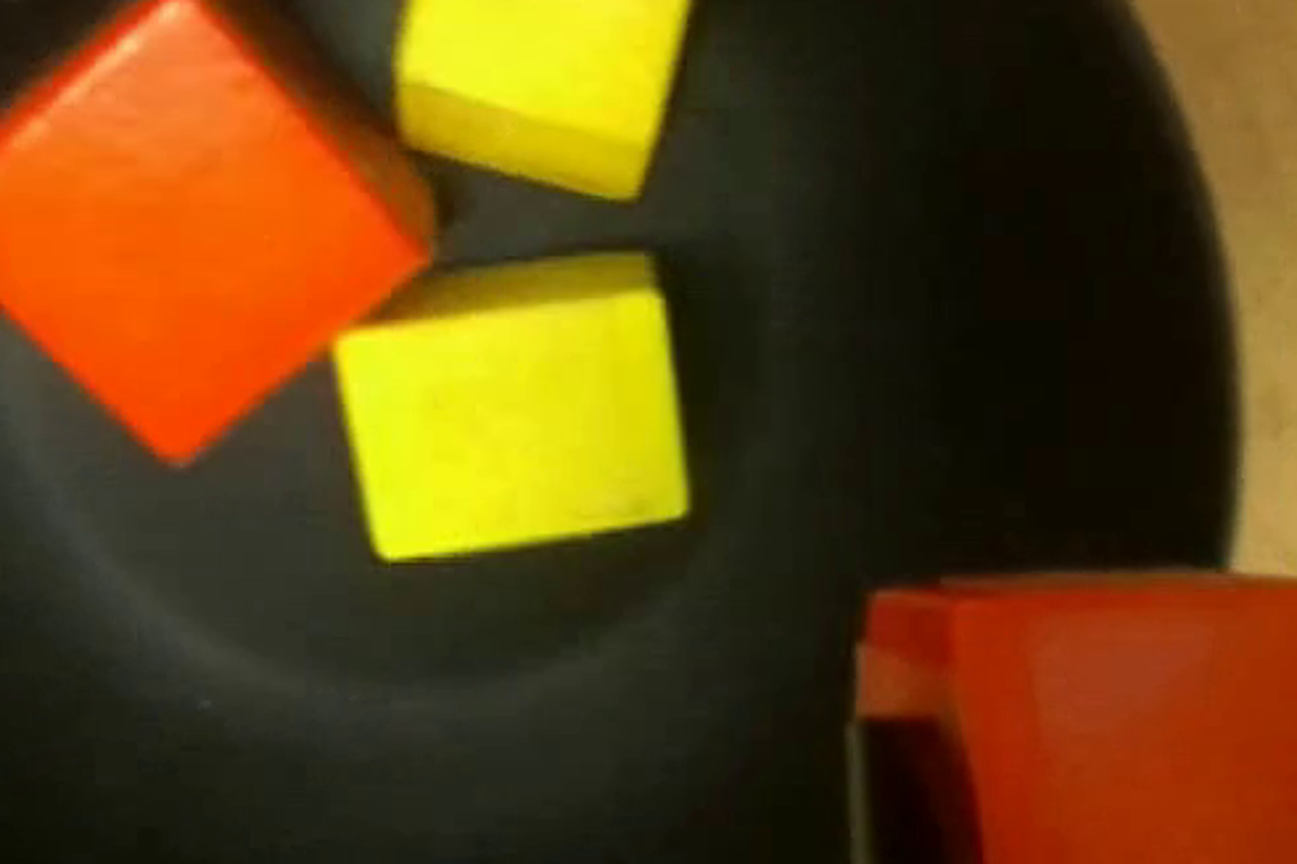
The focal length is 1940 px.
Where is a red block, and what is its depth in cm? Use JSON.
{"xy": [180, 212], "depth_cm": 19.7}
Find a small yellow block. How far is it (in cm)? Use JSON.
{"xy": [545, 22], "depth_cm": 20.3}
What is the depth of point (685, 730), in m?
0.250
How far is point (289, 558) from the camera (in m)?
0.243
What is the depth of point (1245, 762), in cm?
15.8
